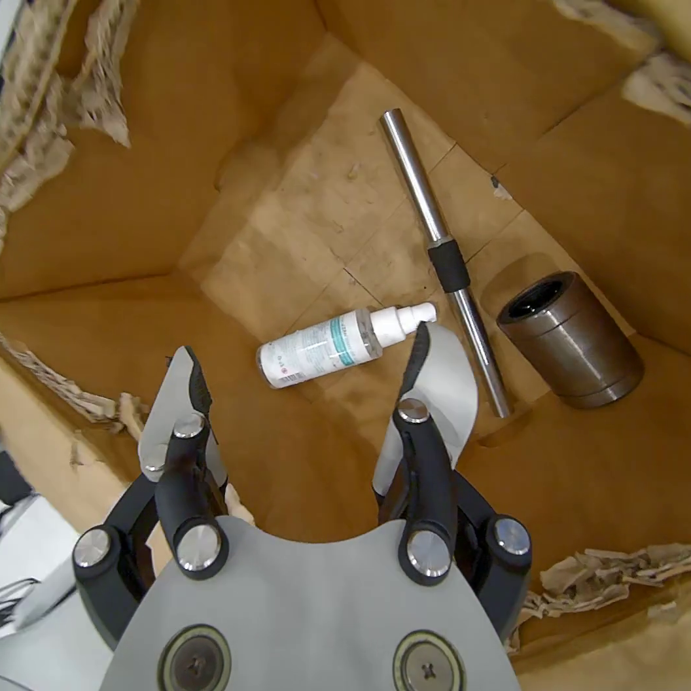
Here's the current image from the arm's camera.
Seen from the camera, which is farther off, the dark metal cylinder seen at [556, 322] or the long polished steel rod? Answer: the long polished steel rod
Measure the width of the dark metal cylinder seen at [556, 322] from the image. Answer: ~2.0 inches
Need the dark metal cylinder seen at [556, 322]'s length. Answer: ~3.4 inches
